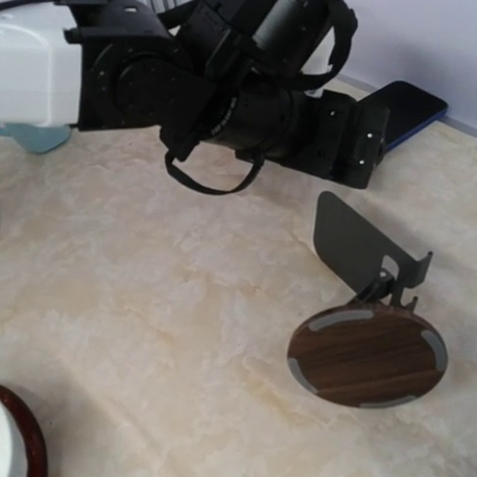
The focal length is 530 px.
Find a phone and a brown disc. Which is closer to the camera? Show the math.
Phone: at (414, 109), depth ~ 50.8 cm
Brown disc: at (359, 355), depth ~ 29.8 cm
Compare the depths: 29.8 < 50.8
Closer to the camera: brown disc
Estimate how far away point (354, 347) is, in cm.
29.5
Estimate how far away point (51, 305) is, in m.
0.432
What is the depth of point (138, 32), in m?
0.264
